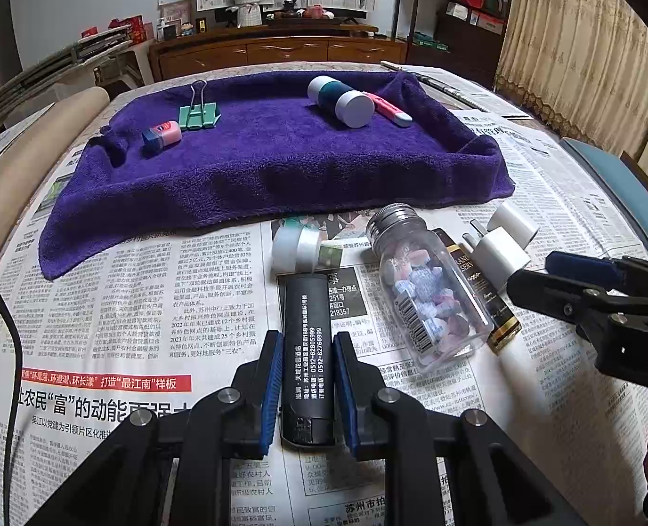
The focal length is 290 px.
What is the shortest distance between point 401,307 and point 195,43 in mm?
2159

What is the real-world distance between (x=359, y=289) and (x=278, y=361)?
6.2cm

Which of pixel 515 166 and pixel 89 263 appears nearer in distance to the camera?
pixel 89 263

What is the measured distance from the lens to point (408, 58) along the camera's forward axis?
1822 millimetres

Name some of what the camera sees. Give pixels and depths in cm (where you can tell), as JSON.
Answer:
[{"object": "teal jar", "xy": [340, 99], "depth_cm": 23.7}, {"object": "dark slim box", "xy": [481, 289]}, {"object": "small eraser", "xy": [162, 136], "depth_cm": 21.6}, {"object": "purple towel", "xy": [274, 167], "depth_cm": 15.6}, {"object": "pink pen", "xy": [389, 110], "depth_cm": 27.2}, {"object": "clear bottle", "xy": [429, 289]}]

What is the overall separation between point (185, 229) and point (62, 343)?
0.11m

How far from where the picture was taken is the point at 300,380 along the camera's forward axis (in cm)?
10.8

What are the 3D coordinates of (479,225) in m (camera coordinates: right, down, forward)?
(0.109, -0.026, 0.181)

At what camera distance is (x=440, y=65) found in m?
1.89

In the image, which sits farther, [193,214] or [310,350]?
[193,214]

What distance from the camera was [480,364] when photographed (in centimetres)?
12.6

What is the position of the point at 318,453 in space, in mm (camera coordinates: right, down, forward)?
(-1, 77, 99)

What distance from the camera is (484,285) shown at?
0.14 meters

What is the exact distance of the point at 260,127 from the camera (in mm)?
249

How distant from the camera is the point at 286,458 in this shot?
0.319 feet

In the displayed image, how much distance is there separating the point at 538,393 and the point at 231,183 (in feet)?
0.69

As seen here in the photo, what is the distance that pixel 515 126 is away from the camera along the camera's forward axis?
1.156ft

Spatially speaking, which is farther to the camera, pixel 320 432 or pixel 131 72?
pixel 131 72
